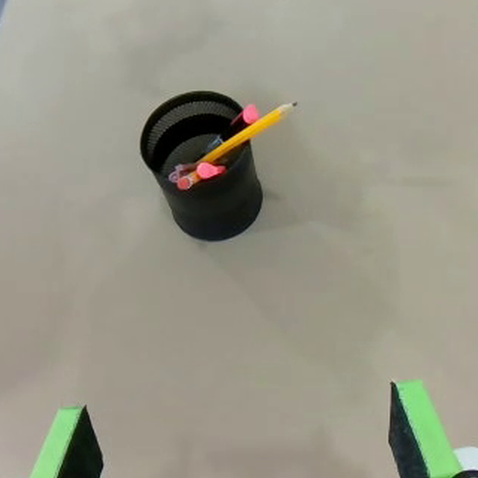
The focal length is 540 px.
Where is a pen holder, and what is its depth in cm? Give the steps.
Position in the image: (217, 208)
Endpoints: (182, 94), (218, 239)
Span in the image = √((218 − 182)² + (239 − 94)²) = 149 px
Physical span ≈ 12.4 cm
Depth = focal length × physical span / span in the image = 540 × 12.4 / 149 = 44.9 cm
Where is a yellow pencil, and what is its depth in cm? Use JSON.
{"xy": [236, 141], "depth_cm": 36.0}
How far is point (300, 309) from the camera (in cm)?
43.2
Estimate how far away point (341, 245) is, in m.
0.45
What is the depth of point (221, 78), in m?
0.53
